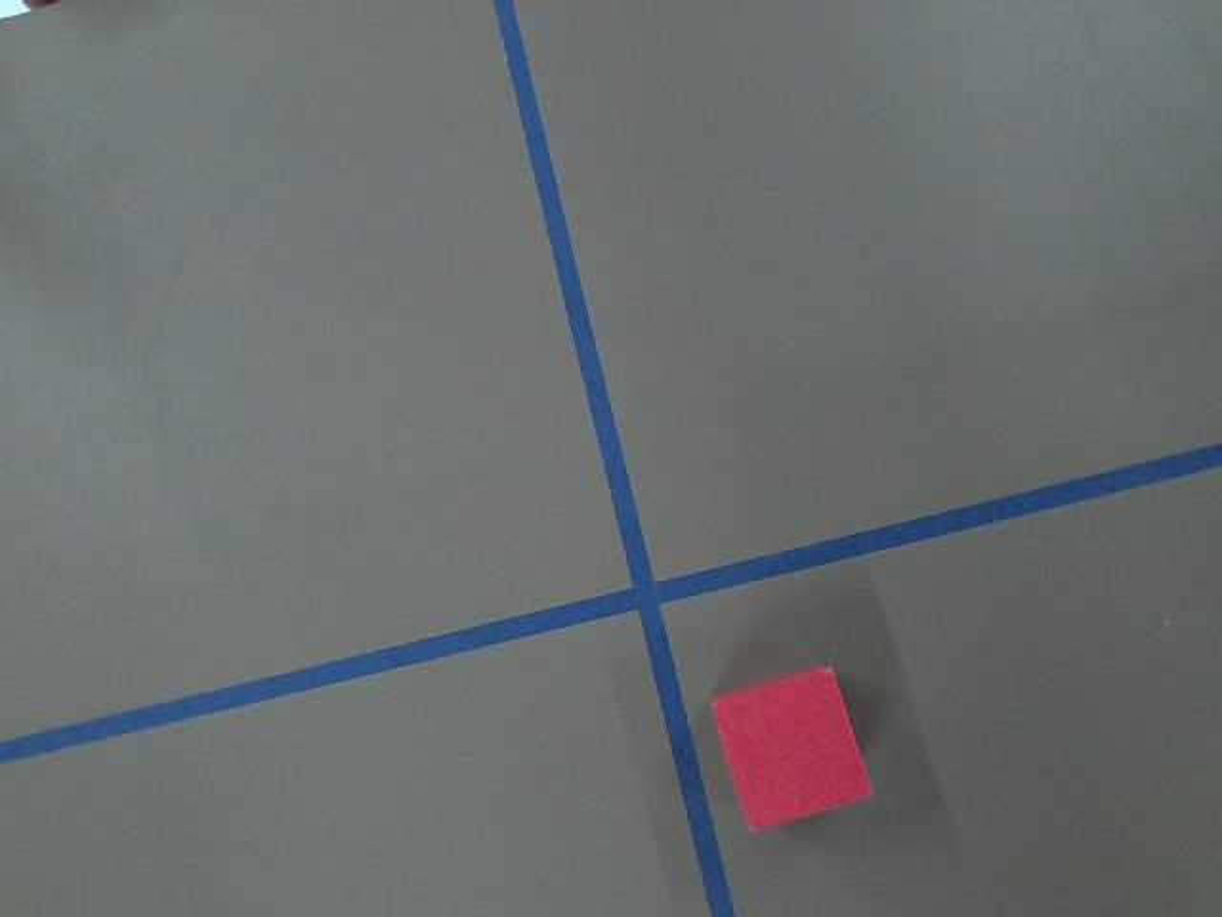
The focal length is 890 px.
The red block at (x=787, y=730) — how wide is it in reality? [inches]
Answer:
1.9 in
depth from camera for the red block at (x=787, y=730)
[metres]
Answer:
0.340 m
